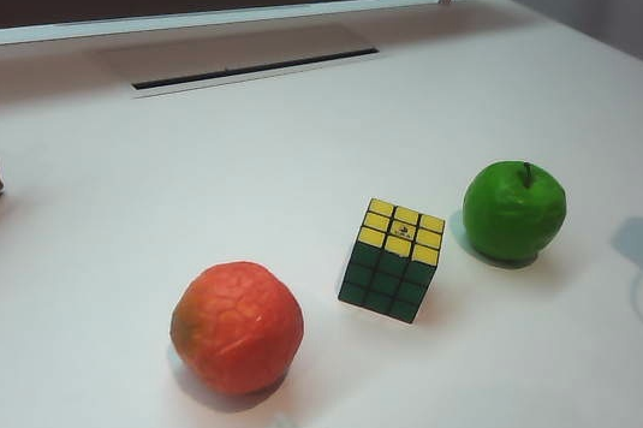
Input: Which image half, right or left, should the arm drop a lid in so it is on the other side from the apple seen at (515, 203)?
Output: left
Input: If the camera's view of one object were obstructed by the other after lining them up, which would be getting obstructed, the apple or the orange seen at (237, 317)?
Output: the apple
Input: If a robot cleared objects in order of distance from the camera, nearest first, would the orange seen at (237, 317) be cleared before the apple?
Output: yes
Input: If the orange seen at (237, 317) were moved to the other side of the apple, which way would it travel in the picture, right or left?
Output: right
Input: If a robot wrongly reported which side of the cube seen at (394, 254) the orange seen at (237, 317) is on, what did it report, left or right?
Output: right
